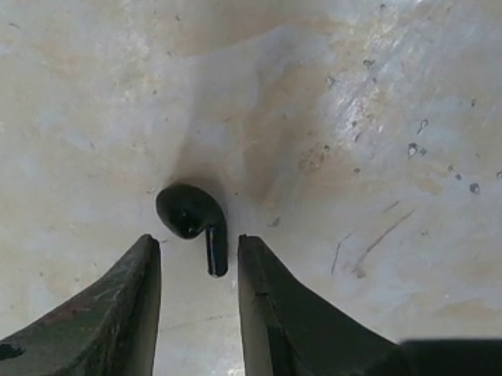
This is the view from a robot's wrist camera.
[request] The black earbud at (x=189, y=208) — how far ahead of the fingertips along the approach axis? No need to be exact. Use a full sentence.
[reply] To be level with the black earbud at (x=189, y=208), the gripper must still advance 1 centimetre.
